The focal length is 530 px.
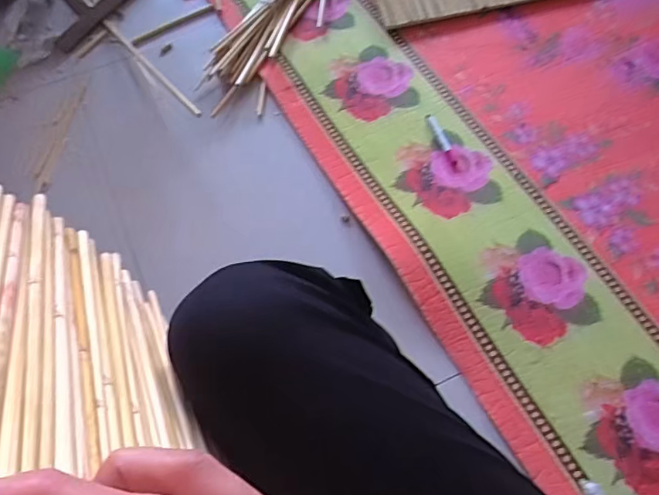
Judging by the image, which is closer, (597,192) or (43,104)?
(597,192)

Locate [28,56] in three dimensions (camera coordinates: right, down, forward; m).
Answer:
(-0.566, -0.360, 0.995)

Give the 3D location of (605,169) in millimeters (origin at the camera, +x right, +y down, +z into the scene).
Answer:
(435, -122, 832)

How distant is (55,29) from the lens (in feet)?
3.33

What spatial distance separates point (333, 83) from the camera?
937mm

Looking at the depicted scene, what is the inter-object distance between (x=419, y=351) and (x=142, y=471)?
1.978 ft

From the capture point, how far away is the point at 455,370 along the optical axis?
0.72 m

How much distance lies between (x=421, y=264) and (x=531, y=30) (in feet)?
1.78

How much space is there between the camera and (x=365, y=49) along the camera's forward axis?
0.97 m

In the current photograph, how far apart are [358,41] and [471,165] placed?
1.086ft

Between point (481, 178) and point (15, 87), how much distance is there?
848 mm

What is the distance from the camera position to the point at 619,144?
846 mm

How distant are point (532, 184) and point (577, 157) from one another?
0.09m

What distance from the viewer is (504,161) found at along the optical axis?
2.801 feet

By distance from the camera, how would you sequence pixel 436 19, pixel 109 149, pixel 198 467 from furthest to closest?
pixel 436 19 → pixel 109 149 → pixel 198 467

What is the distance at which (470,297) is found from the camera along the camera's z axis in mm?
749

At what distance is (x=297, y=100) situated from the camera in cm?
92.1

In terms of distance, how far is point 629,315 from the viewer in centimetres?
72.2

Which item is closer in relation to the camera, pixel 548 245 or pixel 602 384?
pixel 602 384

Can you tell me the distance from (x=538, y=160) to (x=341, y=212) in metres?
0.33

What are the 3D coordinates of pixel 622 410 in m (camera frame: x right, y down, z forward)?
(0.373, 0.207, 0.673)

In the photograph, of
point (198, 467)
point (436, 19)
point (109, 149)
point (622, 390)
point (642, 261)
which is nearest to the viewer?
point (198, 467)

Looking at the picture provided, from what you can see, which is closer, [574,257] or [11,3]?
[574,257]
